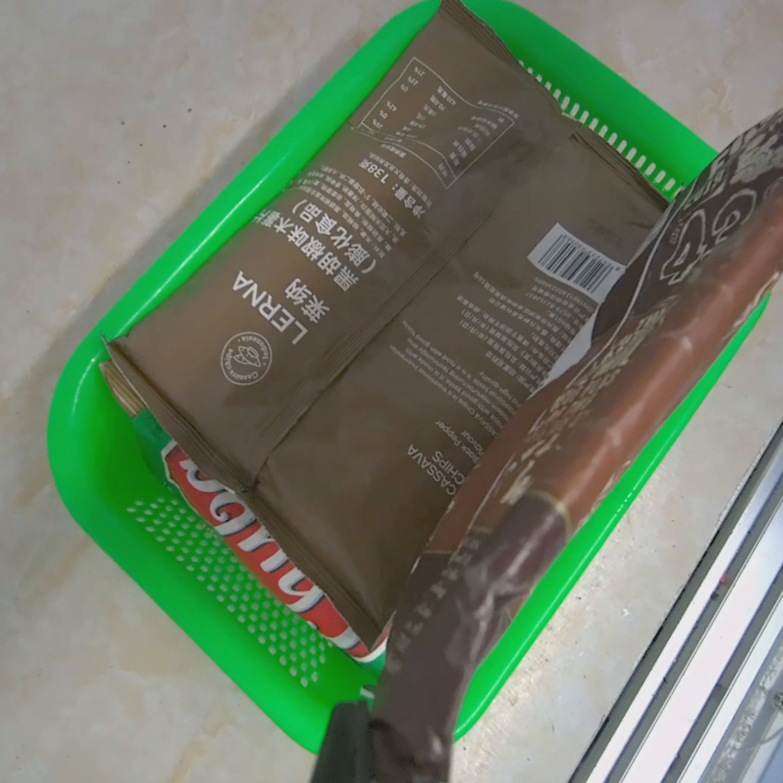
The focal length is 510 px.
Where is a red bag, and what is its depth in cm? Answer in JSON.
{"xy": [239, 529], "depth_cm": 24.4}
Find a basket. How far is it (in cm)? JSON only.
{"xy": [95, 449], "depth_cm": 26.8}
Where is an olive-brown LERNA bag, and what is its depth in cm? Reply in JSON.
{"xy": [398, 298], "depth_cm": 25.7}
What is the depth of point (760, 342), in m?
0.38
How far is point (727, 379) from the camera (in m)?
0.37
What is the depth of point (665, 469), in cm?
35.9
